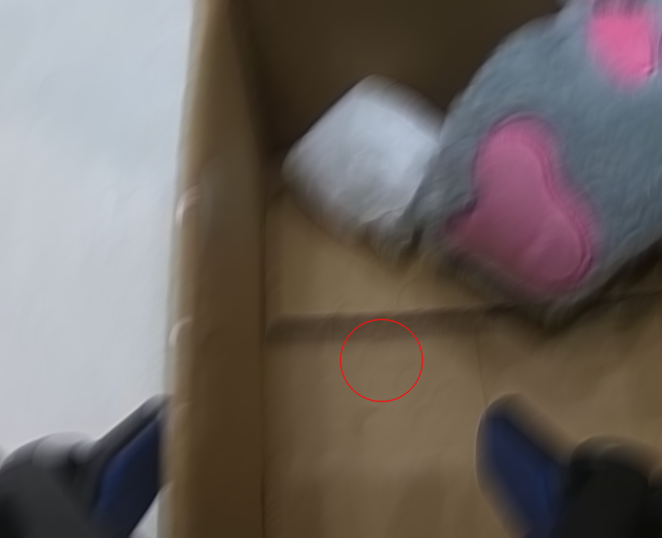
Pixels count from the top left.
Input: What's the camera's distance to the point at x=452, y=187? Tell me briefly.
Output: 18.3 centimeters or so.
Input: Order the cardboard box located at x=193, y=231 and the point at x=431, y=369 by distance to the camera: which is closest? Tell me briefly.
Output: The cardboard box located at x=193, y=231, it seems.
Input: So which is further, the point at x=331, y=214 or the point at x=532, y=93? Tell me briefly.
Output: The point at x=331, y=214, by depth.
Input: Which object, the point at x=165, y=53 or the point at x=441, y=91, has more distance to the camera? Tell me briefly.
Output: Farther: the point at x=165, y=53
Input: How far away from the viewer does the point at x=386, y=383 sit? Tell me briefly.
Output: About 21.3 centimeters.
